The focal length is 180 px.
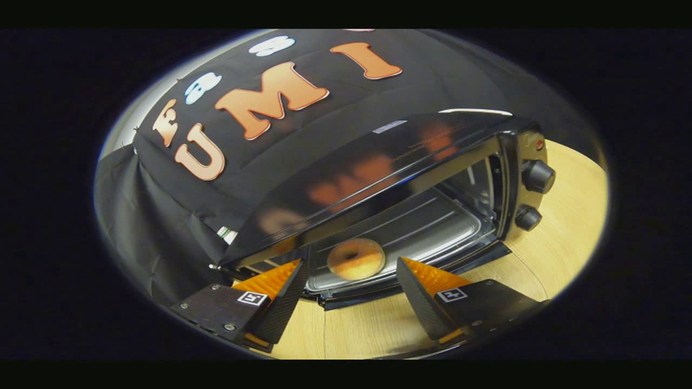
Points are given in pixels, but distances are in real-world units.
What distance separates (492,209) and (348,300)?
0.817 feet

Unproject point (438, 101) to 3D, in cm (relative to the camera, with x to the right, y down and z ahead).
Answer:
(36.9, -48.7, 56.2)

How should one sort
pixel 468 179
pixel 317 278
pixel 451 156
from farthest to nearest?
pixel 317 278 → pixel 468 179 → pixel 451 156

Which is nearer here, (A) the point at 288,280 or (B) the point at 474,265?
(A) the point at 288,280

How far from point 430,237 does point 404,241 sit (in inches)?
1.44

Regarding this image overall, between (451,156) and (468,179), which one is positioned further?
(468,179)

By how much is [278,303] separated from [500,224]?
0.23m

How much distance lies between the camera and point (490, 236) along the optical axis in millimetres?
164

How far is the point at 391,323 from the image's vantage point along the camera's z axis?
183mm

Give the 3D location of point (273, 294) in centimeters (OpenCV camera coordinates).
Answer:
(-4.6, 6.4, 8.6)

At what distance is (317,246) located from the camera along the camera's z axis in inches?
12.37

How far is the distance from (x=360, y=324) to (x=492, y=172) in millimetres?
279

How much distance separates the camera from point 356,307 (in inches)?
9.30

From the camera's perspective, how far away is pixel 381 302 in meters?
0.22

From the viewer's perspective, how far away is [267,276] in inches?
4.28

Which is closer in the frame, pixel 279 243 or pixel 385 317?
pixel 279 243

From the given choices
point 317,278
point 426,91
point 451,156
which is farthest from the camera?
point 426,91

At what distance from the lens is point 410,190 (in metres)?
0.12

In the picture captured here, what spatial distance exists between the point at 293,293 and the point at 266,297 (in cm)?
3.7

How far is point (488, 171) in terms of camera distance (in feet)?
0.38

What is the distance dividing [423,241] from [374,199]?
0.12 m

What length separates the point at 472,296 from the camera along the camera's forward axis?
0.203 feet

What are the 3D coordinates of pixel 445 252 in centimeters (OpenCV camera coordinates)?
(10.5, 6.4, 16.9)
